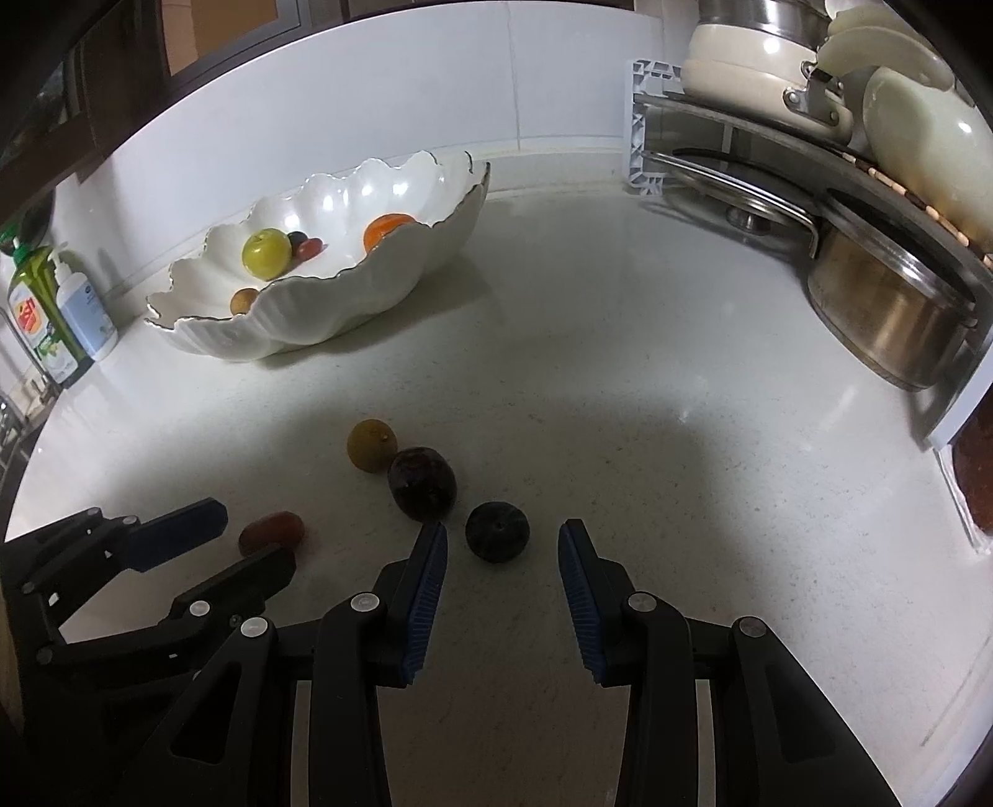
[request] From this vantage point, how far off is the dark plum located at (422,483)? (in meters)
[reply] That's 0.133 m.
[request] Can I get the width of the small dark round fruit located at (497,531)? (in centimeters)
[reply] Just about 2.3 cm.
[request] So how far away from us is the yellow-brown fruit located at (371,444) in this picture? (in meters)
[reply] That's 0.150 m.
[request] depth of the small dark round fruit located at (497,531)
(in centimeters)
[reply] Estimated at 12.8 cm.
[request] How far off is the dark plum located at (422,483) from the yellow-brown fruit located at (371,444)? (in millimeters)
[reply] Roughly 33 mm.
